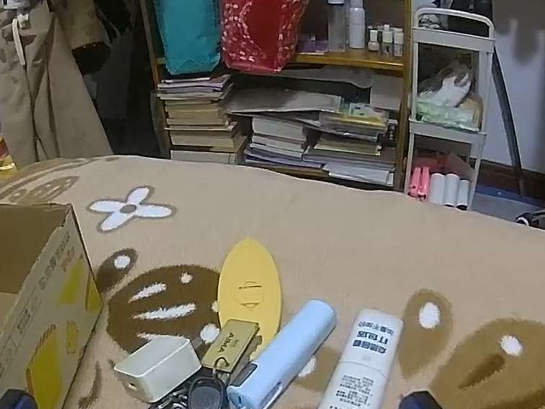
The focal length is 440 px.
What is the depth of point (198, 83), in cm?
111.7
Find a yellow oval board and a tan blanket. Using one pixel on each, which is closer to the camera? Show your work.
Yellow oval board: at (249, 276), depth ≈ 40.5 cm
Tan blanket: at (543, 308), depth ≈ 33.0 cm
Compare the depths: 33.0 < 40.5
Closer to the camera: tan blanket
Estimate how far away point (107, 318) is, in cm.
39.2
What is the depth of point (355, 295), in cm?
38.1
